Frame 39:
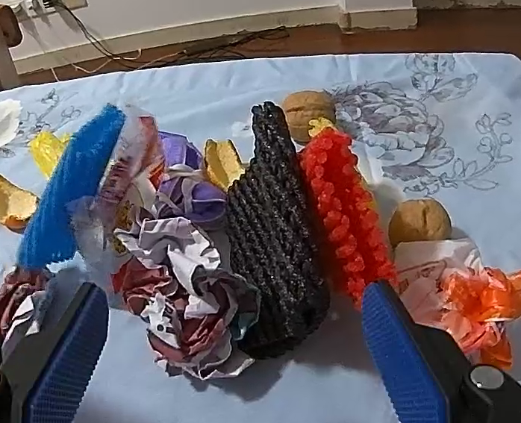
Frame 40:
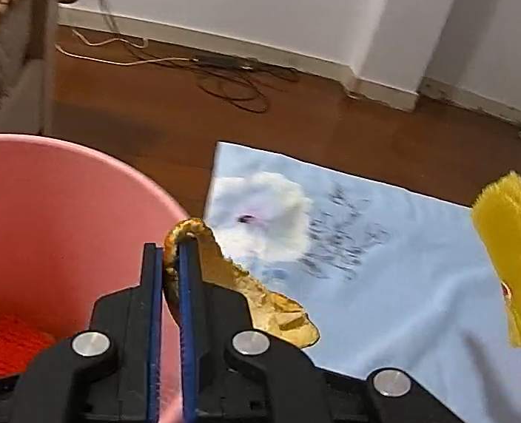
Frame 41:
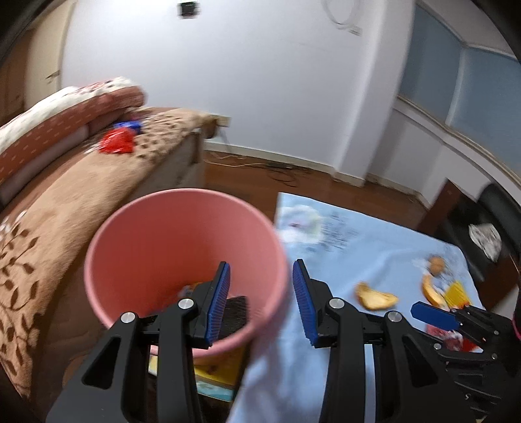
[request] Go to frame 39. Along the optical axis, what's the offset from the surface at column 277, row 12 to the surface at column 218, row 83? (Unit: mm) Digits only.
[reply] -1298
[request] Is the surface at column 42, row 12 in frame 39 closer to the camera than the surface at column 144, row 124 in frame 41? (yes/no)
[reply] No.
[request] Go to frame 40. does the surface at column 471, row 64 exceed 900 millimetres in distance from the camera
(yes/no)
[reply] Yes.
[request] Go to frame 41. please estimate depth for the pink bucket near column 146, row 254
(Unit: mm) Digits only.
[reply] 269
